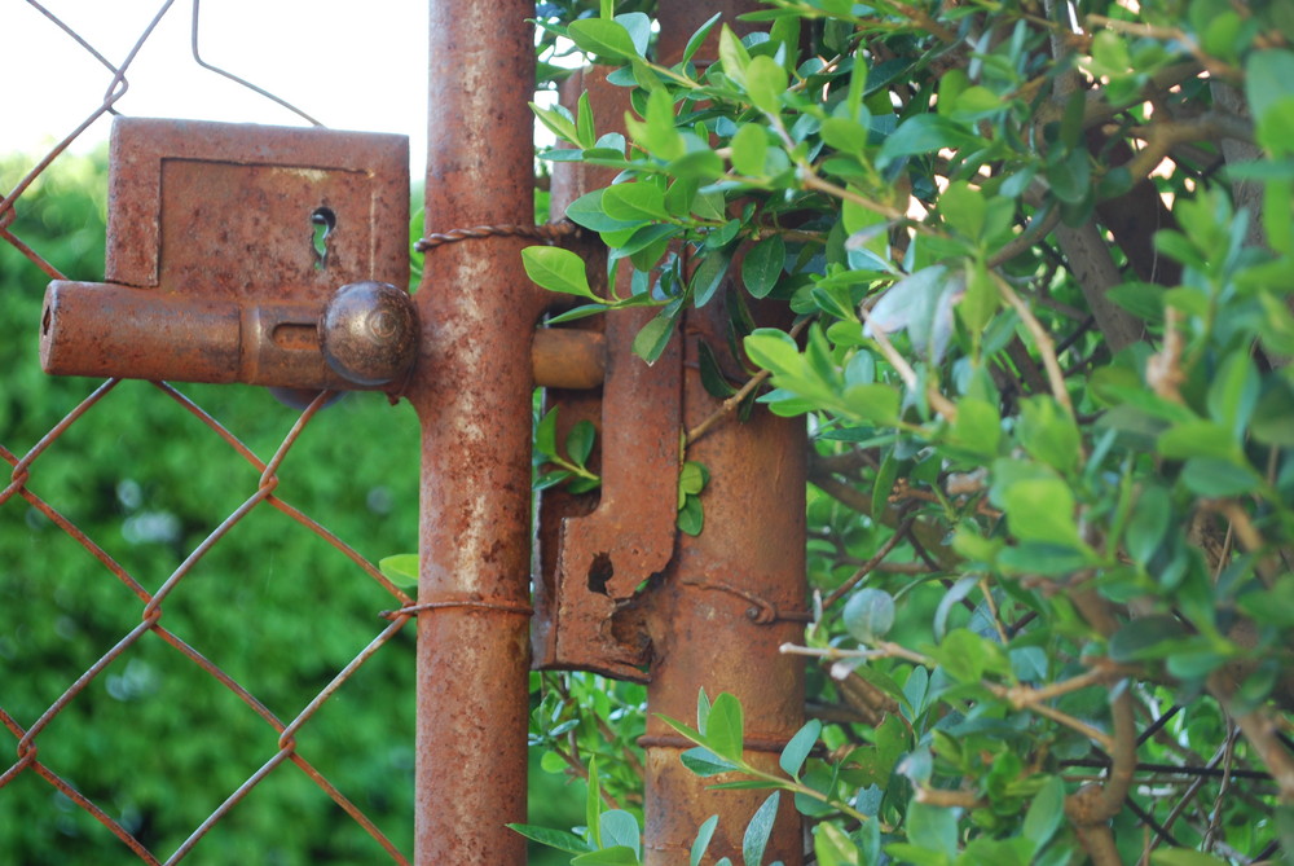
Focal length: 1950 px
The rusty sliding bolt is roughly 35 mm across.
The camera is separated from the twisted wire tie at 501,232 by 905 mm.
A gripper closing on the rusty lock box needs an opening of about 119 mm.
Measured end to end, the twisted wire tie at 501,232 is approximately 79 mm.
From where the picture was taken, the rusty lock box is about 892 mm away.
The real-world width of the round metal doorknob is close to 43 mm.
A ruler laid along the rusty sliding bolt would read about 251 mm.
